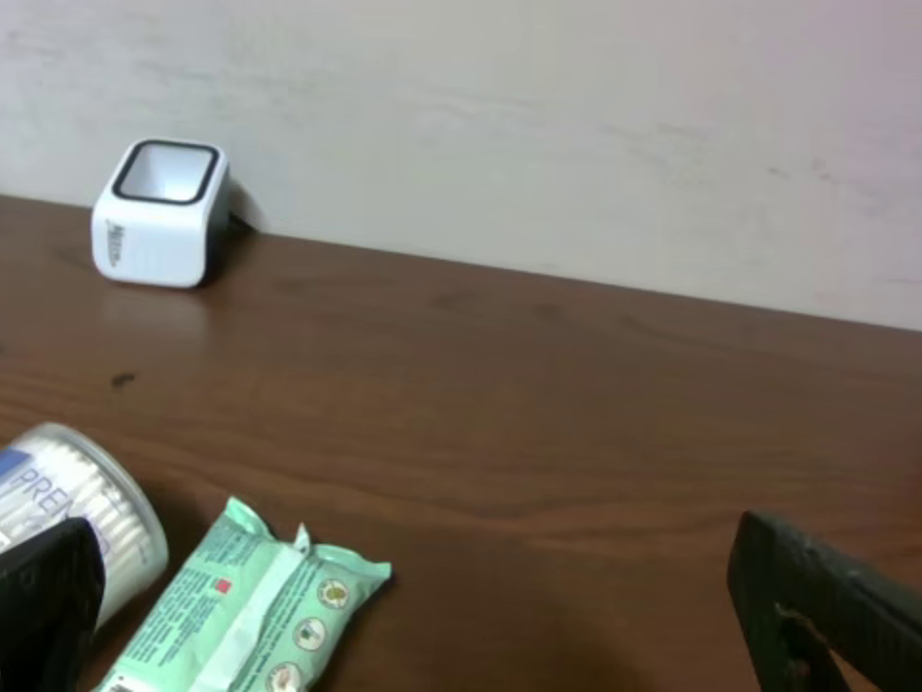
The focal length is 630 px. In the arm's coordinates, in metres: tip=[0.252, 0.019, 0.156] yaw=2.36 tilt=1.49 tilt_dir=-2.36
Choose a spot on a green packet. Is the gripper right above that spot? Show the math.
Green packet: pixel (264, 596)
Where the gripper would land: below the picture
Gap right in the picture ≈ -0.042 m
Gap up in the picture ≈ 0.096 m
Picture right, in the arm's axes = (cos(yaw), sin(yaw)) = (cos(2.36), sin(2.36)) = (-0.710, 0.704)
Picture up, in the arm's axes = (-sin(yaw), cos(yaw)) = (-0.704, -0.710)
Move = gap right × picture right + gap up × picture up = -0.042 × (-0.710, 0.704) + 0.096 × (-0.704, -0.710) = (-0.038, -0.098) m
Target = tip + move = (0.252, 0.019) + (-0.038, -0.098) = (0.214, -0.079) m
Length of the move = √((-0.038)² + (-0.098)²) = 0.105 m
Lined up (within 0.02 m)? 0.105 ≥ 0.02, so no
